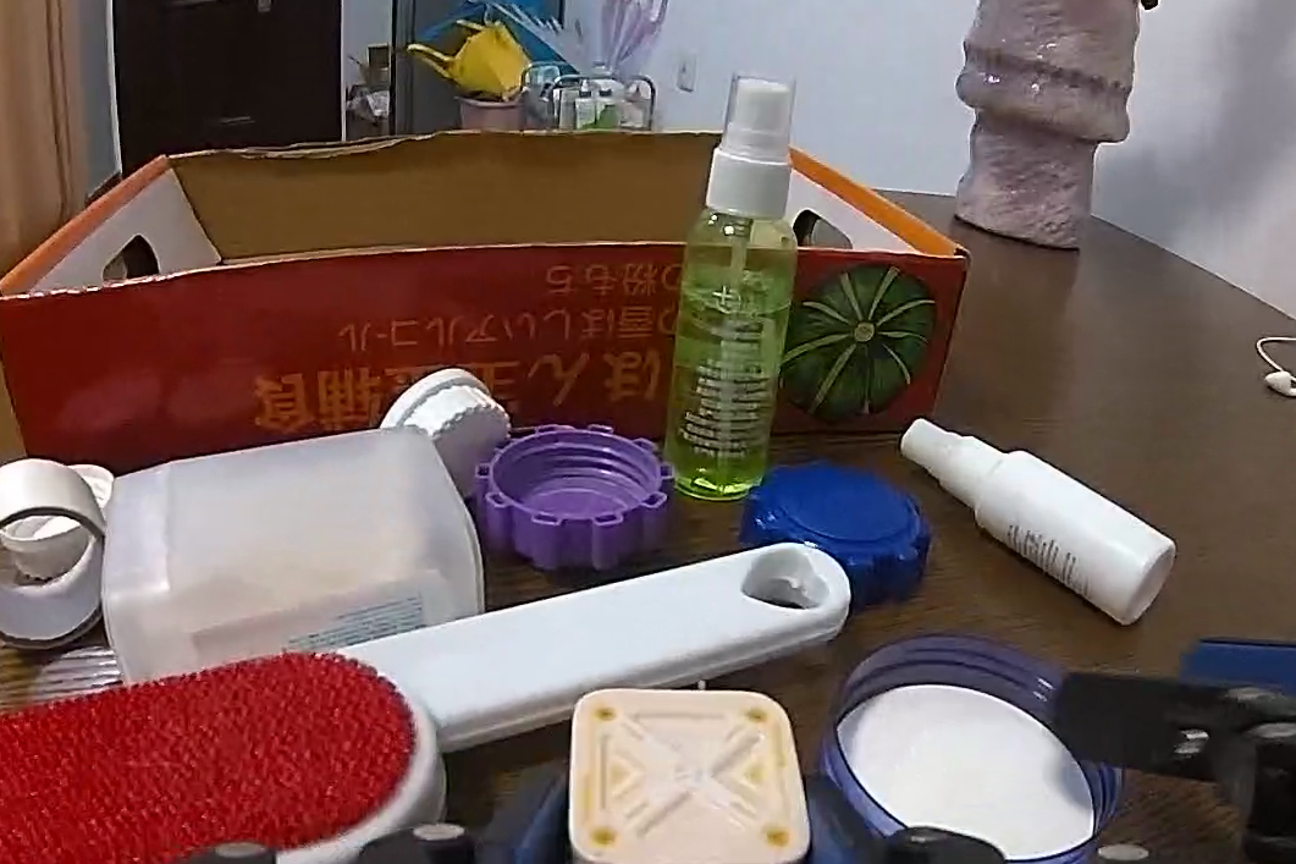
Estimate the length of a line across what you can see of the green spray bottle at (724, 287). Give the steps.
Physical size ≈ 3.2 cm
Edges: (680, 281), (791, 297)
Size in pixels = √((791 − 680)² + (297 − 281)²) = 112 px
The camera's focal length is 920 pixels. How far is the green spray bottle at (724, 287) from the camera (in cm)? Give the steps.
Distance = focal length × physical size ÷ size in pixels = 920 × 3.2 ÷ 112 = 26.3 cm
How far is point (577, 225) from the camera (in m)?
0.474
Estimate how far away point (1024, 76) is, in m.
0.560
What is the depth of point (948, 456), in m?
0.285
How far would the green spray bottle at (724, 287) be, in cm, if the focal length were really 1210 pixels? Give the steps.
Distance = focal length × physical size ÷ size in pixels = 1210 × 3.2 ÷ 112 = 34.6 cm
